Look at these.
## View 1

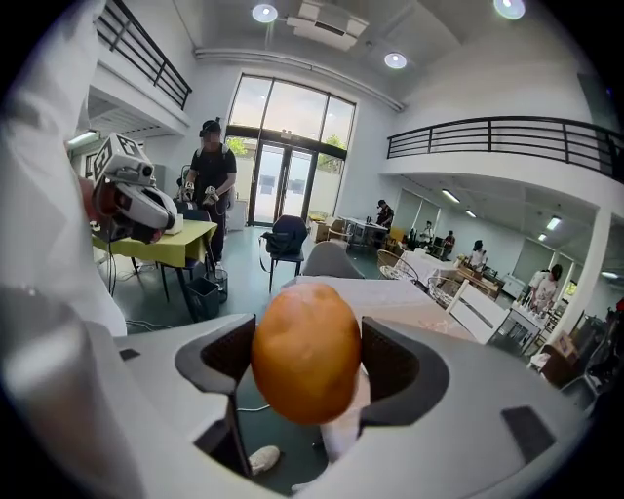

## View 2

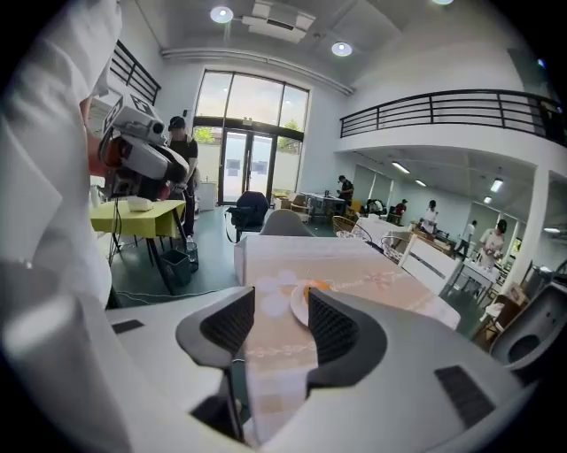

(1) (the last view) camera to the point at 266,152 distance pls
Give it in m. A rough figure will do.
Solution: 4.0 m
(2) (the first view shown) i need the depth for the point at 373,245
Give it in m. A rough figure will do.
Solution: 3.9 m
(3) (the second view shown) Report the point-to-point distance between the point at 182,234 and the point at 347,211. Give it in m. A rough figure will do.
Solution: 5.3 m
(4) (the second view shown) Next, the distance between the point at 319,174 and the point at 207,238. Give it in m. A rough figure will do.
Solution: 4.0 m
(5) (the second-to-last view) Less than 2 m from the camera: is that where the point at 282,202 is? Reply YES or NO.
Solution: NO
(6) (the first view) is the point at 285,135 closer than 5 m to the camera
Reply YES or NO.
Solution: YES
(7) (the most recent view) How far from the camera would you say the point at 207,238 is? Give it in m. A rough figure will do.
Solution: 2.1 m
